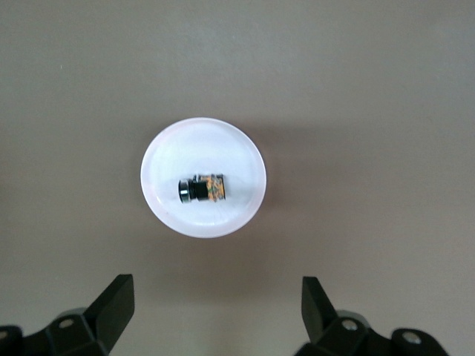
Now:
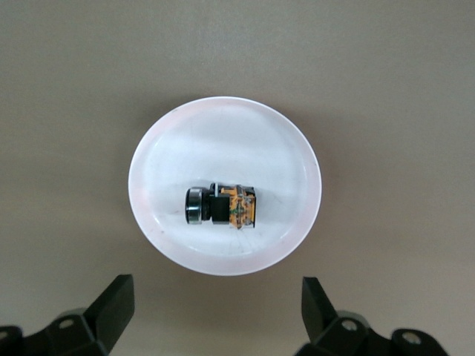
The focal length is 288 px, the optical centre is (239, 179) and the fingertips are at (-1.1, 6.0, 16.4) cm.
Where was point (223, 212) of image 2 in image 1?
[203, 192]
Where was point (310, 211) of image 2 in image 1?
[261, 185]
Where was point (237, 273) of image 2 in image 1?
[222, 234]
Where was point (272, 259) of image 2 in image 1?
[242, 221]
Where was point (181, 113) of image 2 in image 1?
[168, 132]
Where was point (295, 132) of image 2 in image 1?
[243, 136]
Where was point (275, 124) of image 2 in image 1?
[231, 132]
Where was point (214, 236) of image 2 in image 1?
[201, 210]
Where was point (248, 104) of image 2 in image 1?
[211, 122]
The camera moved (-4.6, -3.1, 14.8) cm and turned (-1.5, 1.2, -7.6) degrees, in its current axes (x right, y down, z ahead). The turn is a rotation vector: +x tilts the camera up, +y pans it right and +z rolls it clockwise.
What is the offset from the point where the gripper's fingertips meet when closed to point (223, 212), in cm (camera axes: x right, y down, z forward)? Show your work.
Same point in image 1: (203, 192)
Lens distortion: small
Without the rotation = (203, 192) rotated by (1.5, -1.2, 7.6) degrees = (196, 179)
Disparity in y = 179 − 212 = -33 px
Pixels from centre = 179 − 179 = 0 px
Depth = (focal length × move down − pixels from centre × move ahead) / disparity = (288 × (-3.1) − 0 × 14.8) / (-33) = (-892.8 − 0) / (-33) = -892.8 / (-33) = 27.1 cm
Right of the camera = (x − centre x) × depth / focal length = (223 − 239) × 27.1 / 288 = -1.5 cm
Down from the camera = (y − centre y) × depth / focal length = (212 − 179) × 27.1 / 288 = 3.1 cm
From the fingertips = (right, down, depth) − fingertips = (-1.5, 3.1, 27.1) − (-1.1, 6.0, 16.4) = (-0.4, -2.9, 10.7) cm
Between the fingers? no
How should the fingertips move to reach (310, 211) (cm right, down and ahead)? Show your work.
Same point in image 1: (261, 185)
Lens distortion: small
Without the rotation = (261, 185) rotated by (1.5, -1.2, 7.6) degrees = (254, 180)
Disparity in x = 254 − 310 = -56 px
Pixels from centre = 254 − 239 = 15 px
Depth = (focal length × move right − pixels from centre × move ahead) / disparity = (288 × (-4.6) − 15 × 14.8) / (-56) = (-1324.8 − 222) / (-56) = -1546.8 / (-56) = 27.6 cm
Right of the camera = (x − centre x) × depth / focal length = (310 − 239) × 27.6 / 288 = 6.8 cm
Down from the camera = (y − centre y) × depth / focal length = (211 − 179) × 27.6 / 288 = 3.1 cm
From the fingertips = (right, down, depth) − fingertips = (6.8, 3.1, 27.6) − (-1.1, 6.0, 16.4) = (7.9, -2.9, 11.2) cm
Between the fingers? no
